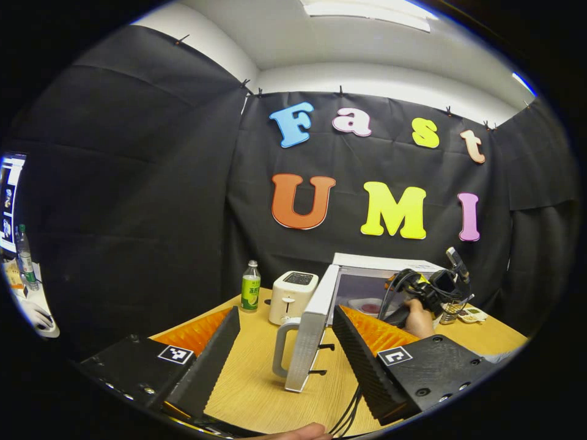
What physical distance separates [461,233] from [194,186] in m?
1.378

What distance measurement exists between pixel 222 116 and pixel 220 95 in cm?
16.0

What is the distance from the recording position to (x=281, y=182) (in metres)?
0.977

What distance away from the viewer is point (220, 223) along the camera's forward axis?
0.938 m

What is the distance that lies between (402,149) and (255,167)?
32.32 inches

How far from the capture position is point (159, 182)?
665mm

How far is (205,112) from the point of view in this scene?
782 mm

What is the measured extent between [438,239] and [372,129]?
2.512 ft

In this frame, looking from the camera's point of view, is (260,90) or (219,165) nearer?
(219,165)

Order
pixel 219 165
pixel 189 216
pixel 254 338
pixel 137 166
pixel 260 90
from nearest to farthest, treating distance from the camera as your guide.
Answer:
pixel 254 338 < pixel 137 166 < pixel 189 216 < pixel 219 165 < pixel 260 90

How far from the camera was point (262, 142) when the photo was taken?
102.0cm

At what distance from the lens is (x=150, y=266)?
2.090 feet

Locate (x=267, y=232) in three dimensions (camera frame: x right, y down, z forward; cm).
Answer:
(-12.6, 6.9, 94.2)

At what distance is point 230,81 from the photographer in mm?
862

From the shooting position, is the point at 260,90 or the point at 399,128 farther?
the point at 260,90

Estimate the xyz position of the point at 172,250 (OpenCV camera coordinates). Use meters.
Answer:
(-0.528, 0.147, 0.725)

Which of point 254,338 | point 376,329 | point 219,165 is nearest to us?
point 376,329

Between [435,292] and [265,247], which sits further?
[265,247]

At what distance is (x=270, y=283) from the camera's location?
3.009ft

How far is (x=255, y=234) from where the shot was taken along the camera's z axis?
0.943 metres

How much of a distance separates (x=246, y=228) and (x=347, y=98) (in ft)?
3.562

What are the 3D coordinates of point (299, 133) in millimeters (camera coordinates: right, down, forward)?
(32, -552, 1001)

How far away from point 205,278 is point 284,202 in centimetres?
59.1
